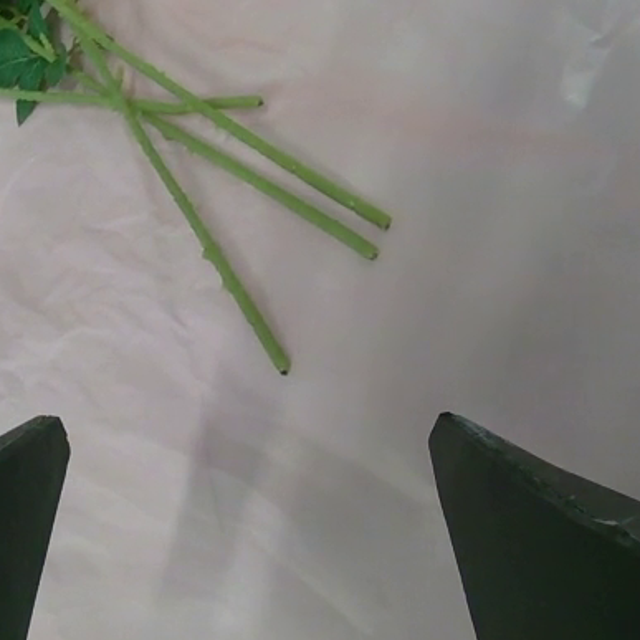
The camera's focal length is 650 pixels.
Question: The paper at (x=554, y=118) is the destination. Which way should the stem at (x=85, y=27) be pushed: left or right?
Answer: Right

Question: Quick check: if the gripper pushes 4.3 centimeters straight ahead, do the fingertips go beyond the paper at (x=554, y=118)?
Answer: No

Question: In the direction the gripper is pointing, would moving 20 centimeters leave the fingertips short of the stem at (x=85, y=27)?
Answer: Yes

